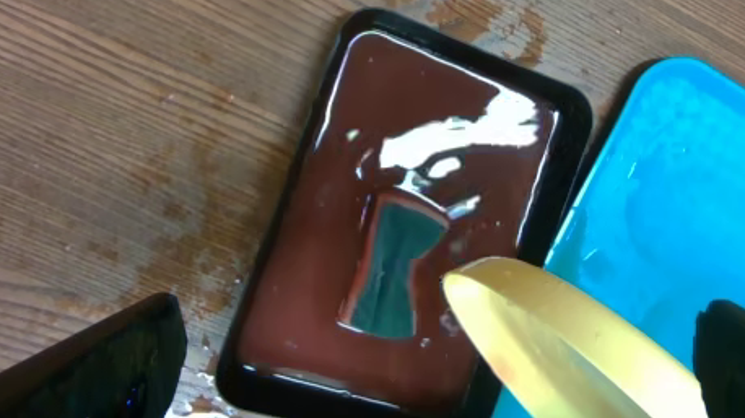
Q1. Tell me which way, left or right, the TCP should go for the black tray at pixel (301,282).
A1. Left

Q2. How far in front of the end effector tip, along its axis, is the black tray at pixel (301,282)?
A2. 0.216 meters

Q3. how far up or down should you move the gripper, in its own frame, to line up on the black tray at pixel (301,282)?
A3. 0.182 meters down

